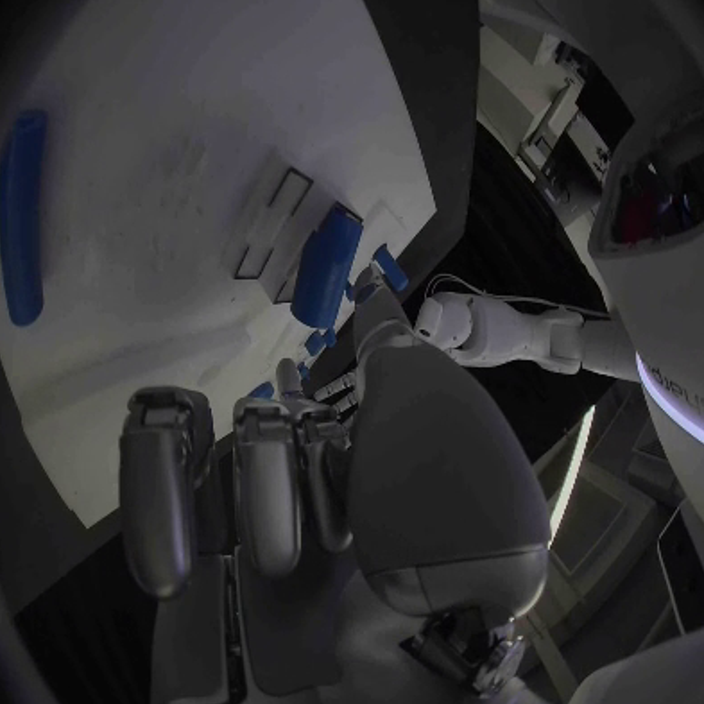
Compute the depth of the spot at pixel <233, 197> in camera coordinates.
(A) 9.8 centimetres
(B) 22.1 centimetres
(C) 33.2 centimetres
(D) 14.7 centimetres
(A) 9.8 centimetres
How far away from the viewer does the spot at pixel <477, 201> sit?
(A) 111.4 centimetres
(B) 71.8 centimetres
(A) 111.4 centimetres
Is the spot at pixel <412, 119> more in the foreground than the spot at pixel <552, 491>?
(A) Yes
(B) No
(A) Yes
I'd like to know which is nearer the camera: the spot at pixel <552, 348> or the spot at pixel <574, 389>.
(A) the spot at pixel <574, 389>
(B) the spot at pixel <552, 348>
(B) the spot at pixel <552, 348>
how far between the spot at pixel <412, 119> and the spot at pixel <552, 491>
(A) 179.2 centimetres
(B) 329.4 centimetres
(B) 329.4 centimetres
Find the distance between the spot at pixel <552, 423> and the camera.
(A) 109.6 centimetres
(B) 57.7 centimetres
(A) 109.6 centimetres
